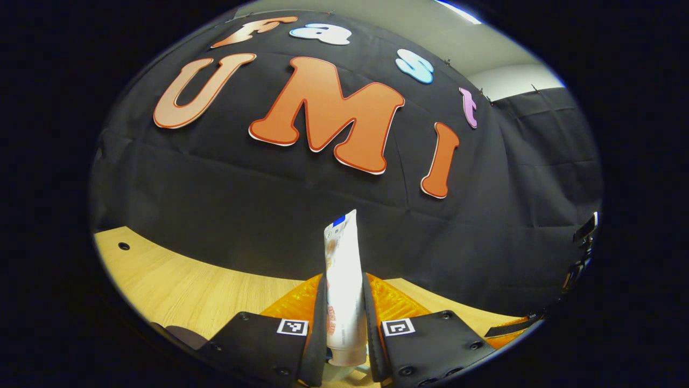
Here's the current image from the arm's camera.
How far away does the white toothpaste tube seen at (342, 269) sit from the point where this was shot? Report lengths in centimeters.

~11.4 cm

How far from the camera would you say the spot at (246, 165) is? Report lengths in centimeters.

~32.7 cm

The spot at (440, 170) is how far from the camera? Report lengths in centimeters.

~55.3 cm

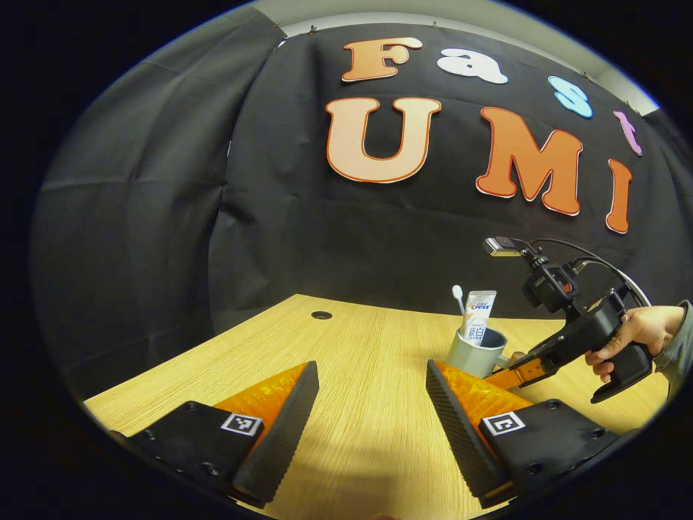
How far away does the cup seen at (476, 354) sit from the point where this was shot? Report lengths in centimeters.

~27.3 cm

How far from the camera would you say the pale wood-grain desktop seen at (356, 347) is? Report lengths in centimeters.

~44.9 cm

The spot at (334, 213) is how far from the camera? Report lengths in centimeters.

~68.2 cm

